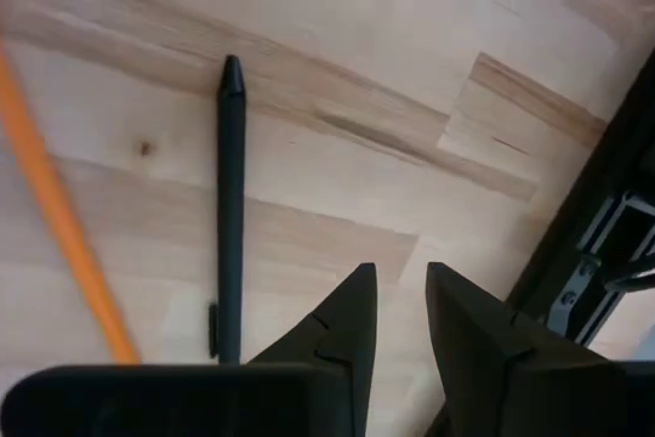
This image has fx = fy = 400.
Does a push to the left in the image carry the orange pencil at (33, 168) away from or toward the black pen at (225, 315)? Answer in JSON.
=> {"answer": "away from"}
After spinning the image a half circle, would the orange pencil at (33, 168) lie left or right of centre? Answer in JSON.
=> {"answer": "right"}
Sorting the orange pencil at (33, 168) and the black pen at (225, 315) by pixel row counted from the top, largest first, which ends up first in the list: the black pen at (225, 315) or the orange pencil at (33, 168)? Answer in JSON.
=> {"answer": "the black pen"}
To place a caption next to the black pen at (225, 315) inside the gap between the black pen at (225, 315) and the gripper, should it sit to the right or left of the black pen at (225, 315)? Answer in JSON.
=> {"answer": "right"}
